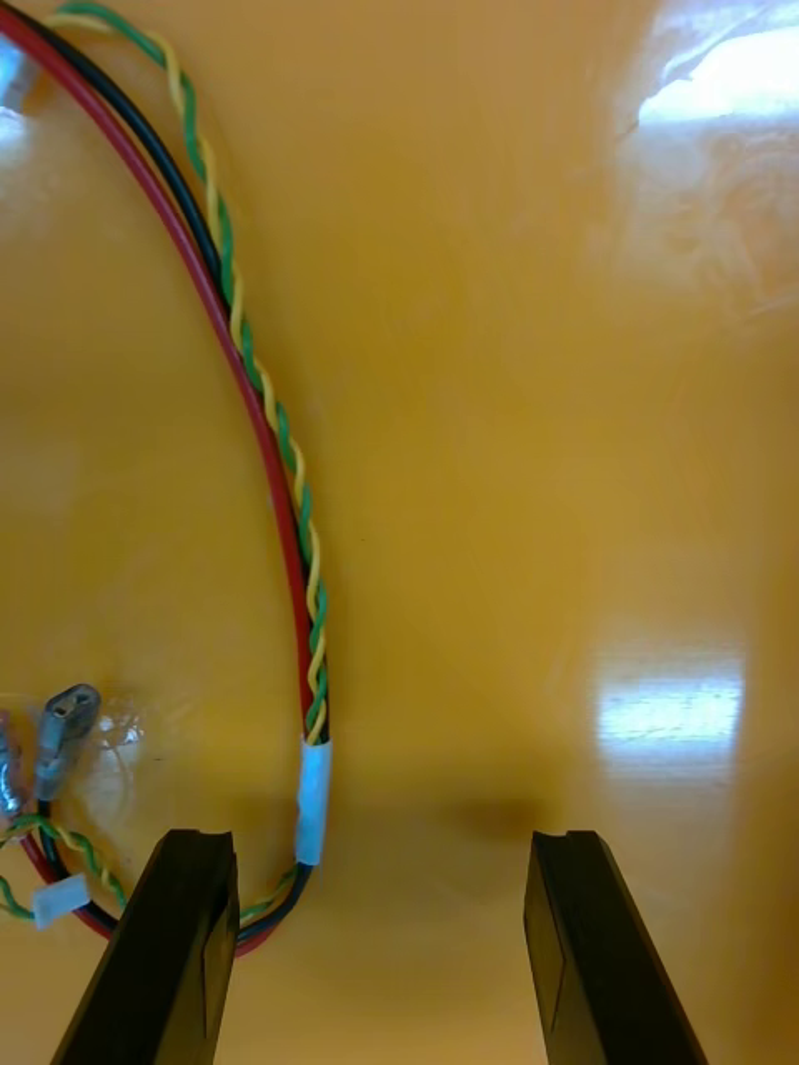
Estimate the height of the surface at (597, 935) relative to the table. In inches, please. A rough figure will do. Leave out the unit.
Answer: 1
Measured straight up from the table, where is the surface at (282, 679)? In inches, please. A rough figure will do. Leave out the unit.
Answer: 0
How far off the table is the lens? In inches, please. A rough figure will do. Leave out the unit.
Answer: 3
